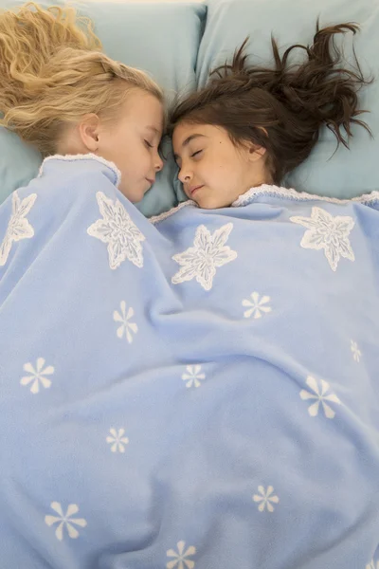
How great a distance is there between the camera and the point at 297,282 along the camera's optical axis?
1.06 m

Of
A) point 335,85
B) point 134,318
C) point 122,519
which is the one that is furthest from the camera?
point 335,85

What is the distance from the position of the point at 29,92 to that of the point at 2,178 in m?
0.22

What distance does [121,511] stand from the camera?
84 cm

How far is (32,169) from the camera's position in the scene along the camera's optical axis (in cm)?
130

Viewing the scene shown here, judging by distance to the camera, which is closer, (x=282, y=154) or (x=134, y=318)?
(x=134, y=318)

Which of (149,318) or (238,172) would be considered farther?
(238,172)

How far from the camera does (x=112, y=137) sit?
1284 mm

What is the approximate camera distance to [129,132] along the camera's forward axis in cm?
129

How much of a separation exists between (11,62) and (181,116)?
43 cm

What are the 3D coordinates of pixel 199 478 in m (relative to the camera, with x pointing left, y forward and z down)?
(-0.02, 0.88, 0.32)

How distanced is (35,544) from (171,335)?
42 cm

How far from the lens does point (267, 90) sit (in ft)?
4.44

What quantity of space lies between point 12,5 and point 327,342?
1189mm

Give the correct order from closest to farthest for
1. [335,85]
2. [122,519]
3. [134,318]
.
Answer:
[122,519], [134,318], [335,85]

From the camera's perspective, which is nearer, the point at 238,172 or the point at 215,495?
the point at 215,495

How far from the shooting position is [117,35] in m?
1.45

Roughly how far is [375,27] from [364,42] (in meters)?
0.05

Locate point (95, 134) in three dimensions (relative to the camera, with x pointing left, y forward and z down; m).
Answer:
(0.23, 1.29, -0.36)

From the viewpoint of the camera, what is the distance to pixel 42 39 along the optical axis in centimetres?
134

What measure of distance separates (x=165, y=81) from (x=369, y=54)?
53 centimetres

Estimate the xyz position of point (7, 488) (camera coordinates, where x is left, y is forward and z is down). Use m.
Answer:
(0.27, 0.81, 0.31)

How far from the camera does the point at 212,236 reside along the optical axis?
119cm
